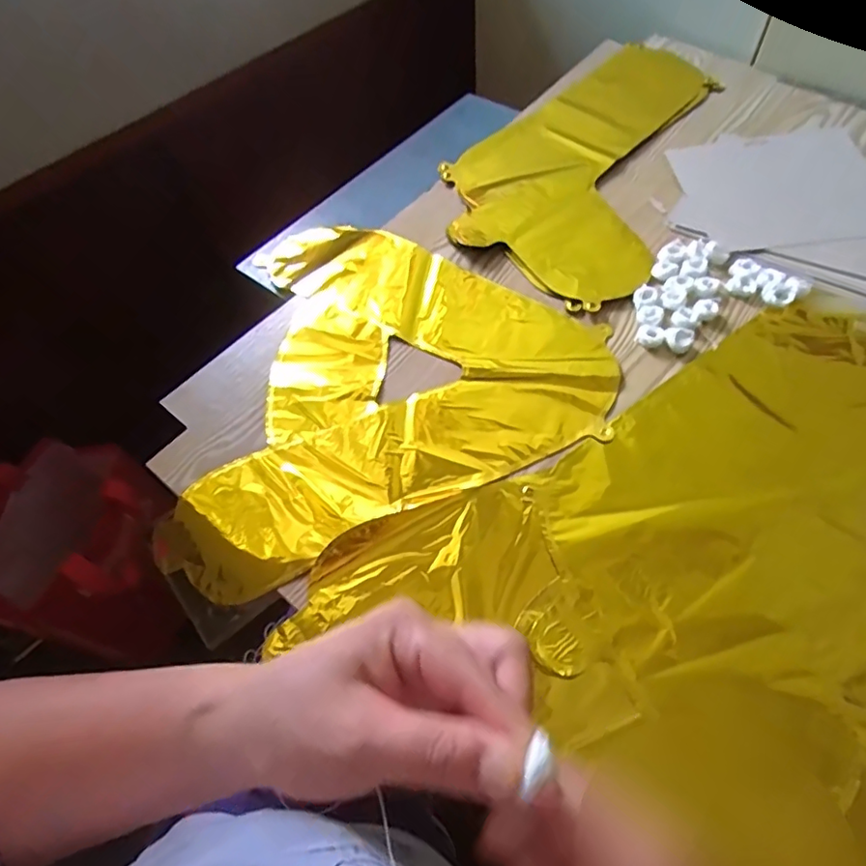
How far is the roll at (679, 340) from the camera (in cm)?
46.4
